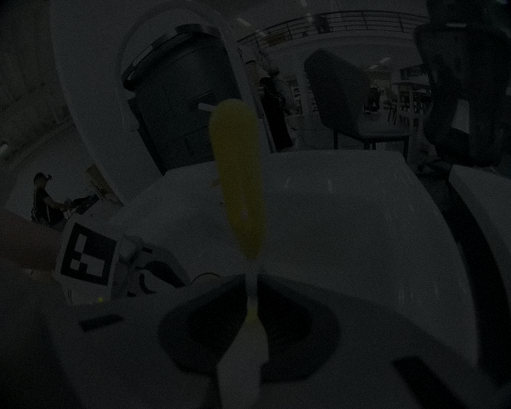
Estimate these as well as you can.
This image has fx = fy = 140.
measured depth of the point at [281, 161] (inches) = 11.1
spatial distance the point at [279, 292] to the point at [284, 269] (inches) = 8.8
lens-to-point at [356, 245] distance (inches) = 7.2
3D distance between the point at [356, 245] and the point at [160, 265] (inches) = 11.6
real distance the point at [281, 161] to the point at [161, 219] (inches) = 13.9
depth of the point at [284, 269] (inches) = 10.9
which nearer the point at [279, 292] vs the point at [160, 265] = point at [279, 292]
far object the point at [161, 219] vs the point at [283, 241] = point at [161, 219]
